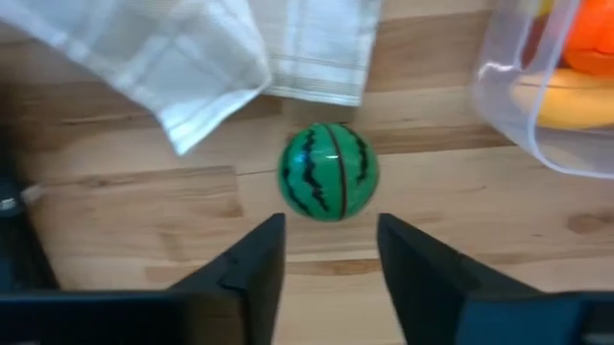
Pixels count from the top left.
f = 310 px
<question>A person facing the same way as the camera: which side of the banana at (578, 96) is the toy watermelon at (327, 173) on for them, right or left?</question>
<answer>left</answer>
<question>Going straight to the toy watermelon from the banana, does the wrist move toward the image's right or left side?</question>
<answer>left</answer>
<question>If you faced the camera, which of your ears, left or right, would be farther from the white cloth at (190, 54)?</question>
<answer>left</answer>
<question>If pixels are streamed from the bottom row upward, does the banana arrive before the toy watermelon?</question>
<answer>no</answer>
